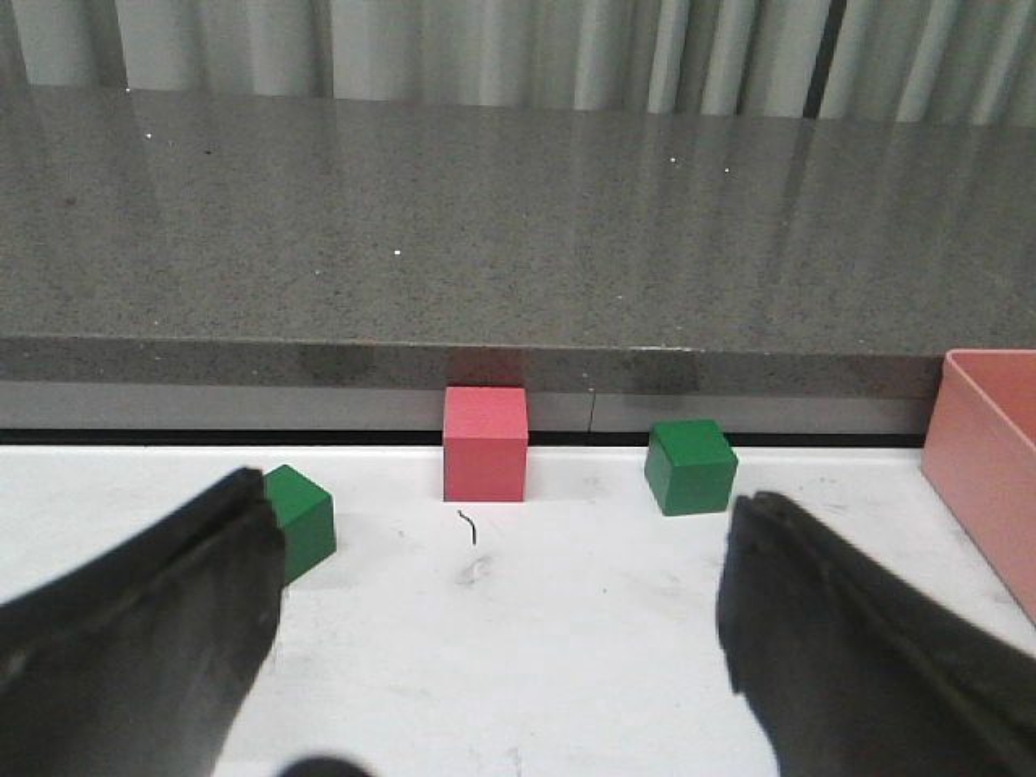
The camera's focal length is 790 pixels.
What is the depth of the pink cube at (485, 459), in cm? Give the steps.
Actual span ~ 8.3 cm
Opposite edges: (485, 387), (485, 501)
Apparent span = 501 - 387 = 114 px
Depth = focal length * actual span / apparent span = 790 * 8.3 / 114 = 57.5 cm
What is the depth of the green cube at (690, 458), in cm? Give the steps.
Actual span ~ 6.6 cm
Opposite edges: (688, 419), (694, 512)
Apparent span = sqrt((694 - 688)**2 + (512 - 419)**2) = 93 px
Depth = focal length * actual span / apparent span = 790 * 6.6 / 93 = 56.1 cm
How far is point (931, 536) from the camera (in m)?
0.570
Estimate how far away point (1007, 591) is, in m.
0.528
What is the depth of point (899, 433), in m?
0.656
